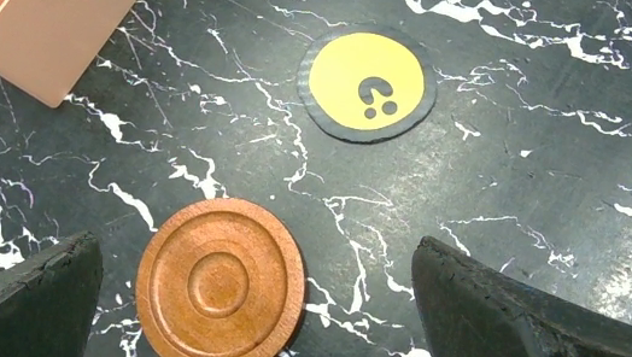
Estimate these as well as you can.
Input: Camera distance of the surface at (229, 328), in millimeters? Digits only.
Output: 306
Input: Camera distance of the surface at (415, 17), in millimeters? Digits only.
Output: 351
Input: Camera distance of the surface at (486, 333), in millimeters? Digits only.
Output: 104
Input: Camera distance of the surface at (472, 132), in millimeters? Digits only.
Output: 322
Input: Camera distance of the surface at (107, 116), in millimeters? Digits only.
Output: 376
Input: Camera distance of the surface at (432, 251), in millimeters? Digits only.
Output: 136
